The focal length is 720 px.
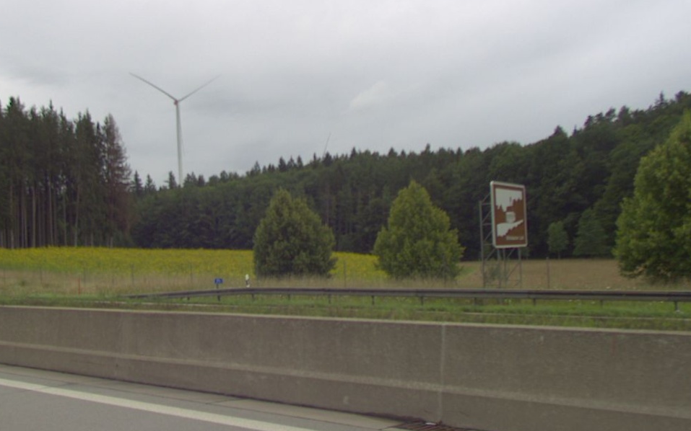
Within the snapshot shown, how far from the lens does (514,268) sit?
1200 inches

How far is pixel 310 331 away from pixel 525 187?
2415 cm

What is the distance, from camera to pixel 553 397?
6749 mm

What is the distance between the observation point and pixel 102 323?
10.2 m

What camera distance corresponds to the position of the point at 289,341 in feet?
27.5

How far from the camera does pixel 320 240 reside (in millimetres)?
46657

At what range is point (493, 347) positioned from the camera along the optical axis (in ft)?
23.5

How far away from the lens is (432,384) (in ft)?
24.4

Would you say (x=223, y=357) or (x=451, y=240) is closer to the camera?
(x=223, y=357)

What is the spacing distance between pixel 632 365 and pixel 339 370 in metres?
2.89

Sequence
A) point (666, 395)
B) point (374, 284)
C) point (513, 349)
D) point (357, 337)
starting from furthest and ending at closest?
point (374, 284)
point (357, 337)
point (513, 349)
point (666, 395)

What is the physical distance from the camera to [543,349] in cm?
694

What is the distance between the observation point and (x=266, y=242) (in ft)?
149

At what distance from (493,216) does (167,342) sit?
2012 centimetres

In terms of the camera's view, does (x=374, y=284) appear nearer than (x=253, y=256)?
Yes

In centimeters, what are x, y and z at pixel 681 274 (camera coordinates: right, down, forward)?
(1371, 250, 3299)

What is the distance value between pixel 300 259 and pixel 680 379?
126ft

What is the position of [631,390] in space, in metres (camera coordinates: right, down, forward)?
(2.34, 1.44, 6.48)

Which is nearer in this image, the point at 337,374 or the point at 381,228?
the point at 337,374

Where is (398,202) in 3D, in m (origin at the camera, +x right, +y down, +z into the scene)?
(2.79, -0.65, 41.39)

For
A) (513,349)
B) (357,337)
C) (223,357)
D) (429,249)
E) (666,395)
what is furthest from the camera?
(429,249)

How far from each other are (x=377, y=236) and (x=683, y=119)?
1529cm

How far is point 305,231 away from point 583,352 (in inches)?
1524
